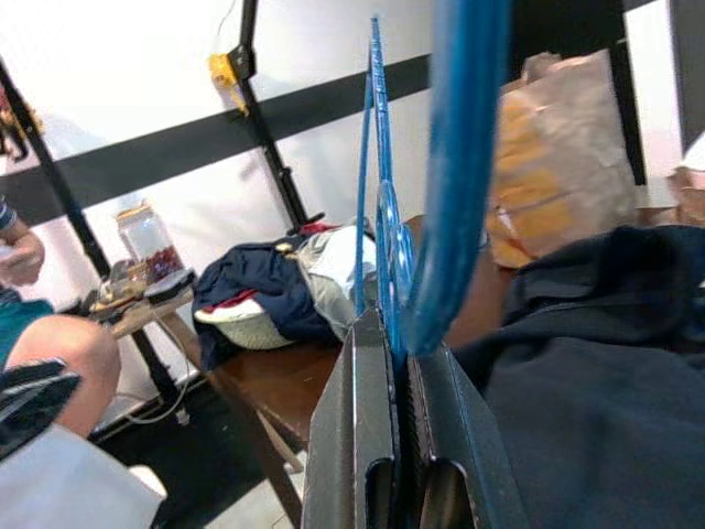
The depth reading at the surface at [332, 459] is 3 inches.
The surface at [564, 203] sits 21 inches from the camera.
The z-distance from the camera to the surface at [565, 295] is 14 inches.
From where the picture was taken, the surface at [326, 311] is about 25 inches away.
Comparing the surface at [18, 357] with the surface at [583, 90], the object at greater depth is the surface at [18, 357].
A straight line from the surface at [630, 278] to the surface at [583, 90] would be 12 inches long.
